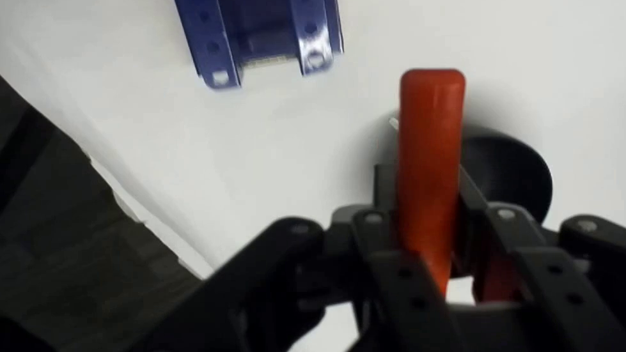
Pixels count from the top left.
The distance from the camera to the point at (104, 276) is 1.61 metres.
From where the picture was taken, the handle near (431, 127) is about 0.13 metres away.
Measured from the camera, the point at (117, 302) is 1.66 metres away.
